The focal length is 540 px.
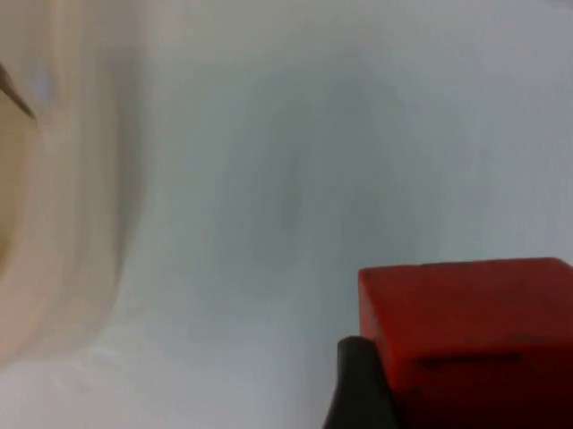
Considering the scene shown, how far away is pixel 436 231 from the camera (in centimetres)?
39.7

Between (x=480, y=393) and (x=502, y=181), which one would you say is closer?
(x=480, y=393)

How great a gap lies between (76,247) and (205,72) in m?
0.165

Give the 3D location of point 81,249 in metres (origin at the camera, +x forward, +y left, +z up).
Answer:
(0.381, 0.141, -0.014)

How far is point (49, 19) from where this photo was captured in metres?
0.414

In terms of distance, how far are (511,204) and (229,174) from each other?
8.25 inches

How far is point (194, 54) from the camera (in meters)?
0.432

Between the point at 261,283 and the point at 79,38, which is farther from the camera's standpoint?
the point at 79,38

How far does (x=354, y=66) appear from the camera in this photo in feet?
1.426

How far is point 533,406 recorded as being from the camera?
0.311 feet

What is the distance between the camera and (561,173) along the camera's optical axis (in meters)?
0.416

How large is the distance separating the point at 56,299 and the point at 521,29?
416 millimetres

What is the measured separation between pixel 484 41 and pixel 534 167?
0.113 metres

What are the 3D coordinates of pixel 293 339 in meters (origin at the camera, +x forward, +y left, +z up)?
(0.369, -0.005, -0.074)

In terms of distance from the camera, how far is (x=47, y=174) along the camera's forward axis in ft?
1.287

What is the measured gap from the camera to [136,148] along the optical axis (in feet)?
1.330

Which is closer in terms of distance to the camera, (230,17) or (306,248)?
(306,248)

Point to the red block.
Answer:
[466, 323]
